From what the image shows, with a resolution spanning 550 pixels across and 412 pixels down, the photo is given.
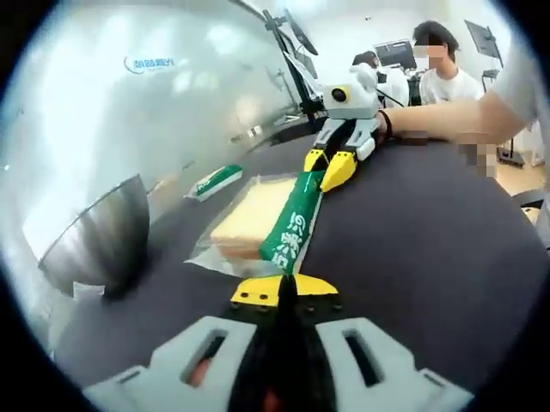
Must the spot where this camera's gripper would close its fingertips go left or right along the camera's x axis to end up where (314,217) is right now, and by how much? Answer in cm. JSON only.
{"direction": "right", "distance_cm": 3.6}

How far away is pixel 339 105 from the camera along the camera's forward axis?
223mm

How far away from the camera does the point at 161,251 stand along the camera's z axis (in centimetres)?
26.1

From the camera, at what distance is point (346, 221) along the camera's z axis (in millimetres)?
163

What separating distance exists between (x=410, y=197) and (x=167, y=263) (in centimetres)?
31.8

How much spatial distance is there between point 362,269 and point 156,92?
781 mm

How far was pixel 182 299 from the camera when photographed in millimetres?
147

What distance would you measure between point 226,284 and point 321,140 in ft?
0.713

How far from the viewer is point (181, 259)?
0.702 feet

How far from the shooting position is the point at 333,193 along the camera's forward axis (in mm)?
216

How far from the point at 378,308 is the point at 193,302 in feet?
0.510

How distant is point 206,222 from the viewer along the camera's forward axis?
29.1cm

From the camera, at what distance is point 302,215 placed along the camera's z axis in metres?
0.165

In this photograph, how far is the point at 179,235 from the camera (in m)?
0.289

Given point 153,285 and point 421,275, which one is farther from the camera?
point 153,285

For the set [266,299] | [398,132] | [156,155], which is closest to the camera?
[266,299]

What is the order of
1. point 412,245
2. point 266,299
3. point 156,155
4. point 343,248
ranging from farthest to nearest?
point 156,155, point 343,248, point 412,245, point 266,299

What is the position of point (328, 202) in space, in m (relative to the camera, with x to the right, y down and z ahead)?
(0.055, 0.001, 0.203)

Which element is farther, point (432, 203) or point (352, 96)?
point (352, 96)

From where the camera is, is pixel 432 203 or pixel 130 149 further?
pixel 130 149

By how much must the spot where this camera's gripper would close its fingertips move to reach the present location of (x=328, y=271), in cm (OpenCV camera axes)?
(3.8, 0.2, 0.0)

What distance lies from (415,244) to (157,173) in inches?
24.85

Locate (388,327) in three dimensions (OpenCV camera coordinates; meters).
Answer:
(0.060, 0.070, 0.069)

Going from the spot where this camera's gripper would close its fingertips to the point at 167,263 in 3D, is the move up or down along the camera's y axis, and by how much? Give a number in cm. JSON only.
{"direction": "down", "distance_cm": 4.1}

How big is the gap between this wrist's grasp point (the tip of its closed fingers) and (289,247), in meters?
0.021

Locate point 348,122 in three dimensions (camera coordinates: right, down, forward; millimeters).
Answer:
(101, -117, 239)

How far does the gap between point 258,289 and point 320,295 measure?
33 millimetres
